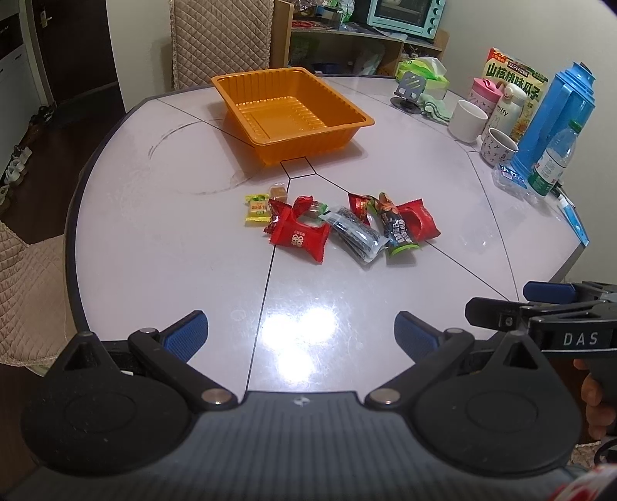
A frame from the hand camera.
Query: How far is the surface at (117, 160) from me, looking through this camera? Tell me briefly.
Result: Depth: 42.9 centimeters.
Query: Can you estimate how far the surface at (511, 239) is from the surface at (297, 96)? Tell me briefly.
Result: 53.6 centimeters or so.
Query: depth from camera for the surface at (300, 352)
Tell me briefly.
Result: Estimated at 28.9 centimeters.
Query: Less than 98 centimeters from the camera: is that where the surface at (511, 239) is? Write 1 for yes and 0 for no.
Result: 1
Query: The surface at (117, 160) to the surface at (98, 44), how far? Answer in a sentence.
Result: I'd say 265.8 centimeters.
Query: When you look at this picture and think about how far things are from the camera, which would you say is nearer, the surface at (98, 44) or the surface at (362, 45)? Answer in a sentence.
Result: The nearer one is the surface at (362, 45).
